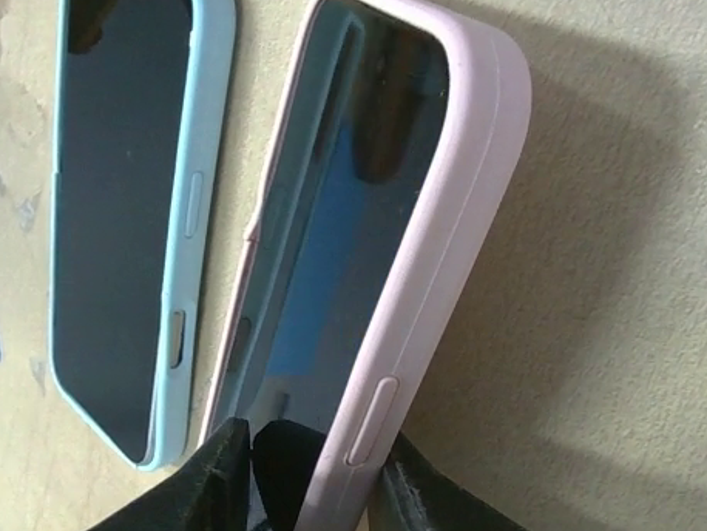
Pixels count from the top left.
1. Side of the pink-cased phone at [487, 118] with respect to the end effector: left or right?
Right
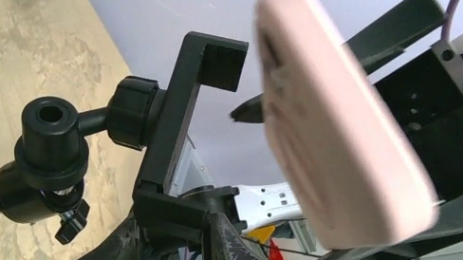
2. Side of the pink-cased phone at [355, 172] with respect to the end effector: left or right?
Right
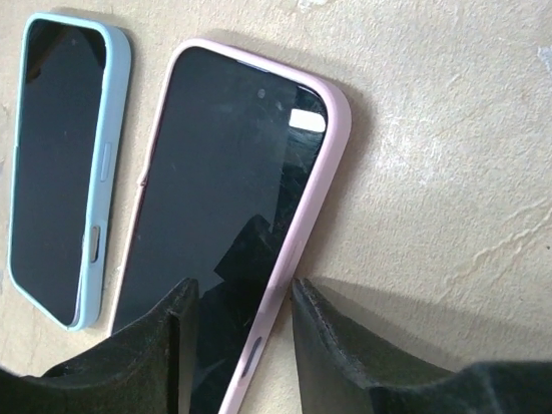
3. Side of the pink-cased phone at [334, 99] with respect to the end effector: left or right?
Right
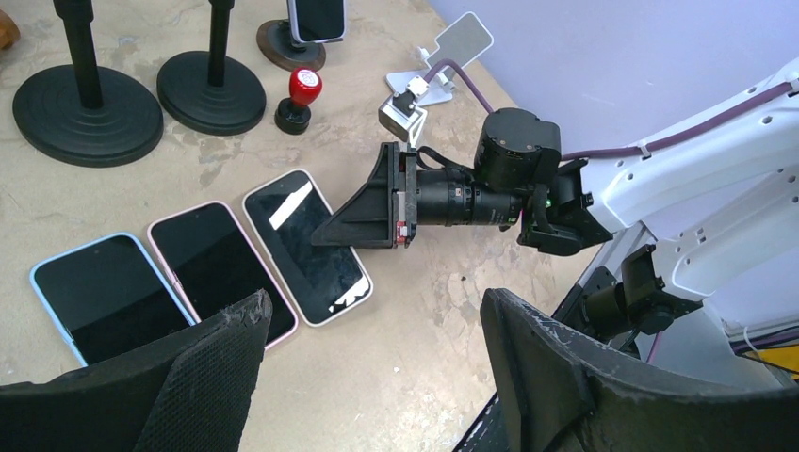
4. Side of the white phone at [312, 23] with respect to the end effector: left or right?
Left
